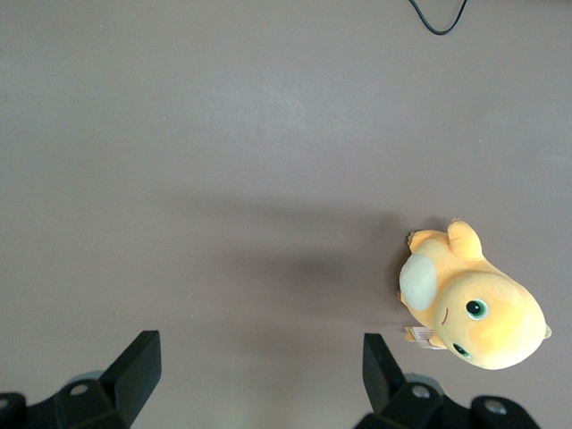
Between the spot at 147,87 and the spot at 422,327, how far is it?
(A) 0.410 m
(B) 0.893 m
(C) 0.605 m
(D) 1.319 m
(C)
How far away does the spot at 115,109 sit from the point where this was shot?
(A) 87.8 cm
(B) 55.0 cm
(B)
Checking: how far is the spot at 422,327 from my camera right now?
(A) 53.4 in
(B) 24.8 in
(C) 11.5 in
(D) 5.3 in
(B)
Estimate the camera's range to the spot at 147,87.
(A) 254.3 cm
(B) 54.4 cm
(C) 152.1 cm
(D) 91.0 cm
(B)
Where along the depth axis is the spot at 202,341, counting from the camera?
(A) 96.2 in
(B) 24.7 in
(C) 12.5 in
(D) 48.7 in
(B)
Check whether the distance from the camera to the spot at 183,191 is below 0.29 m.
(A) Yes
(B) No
(B)
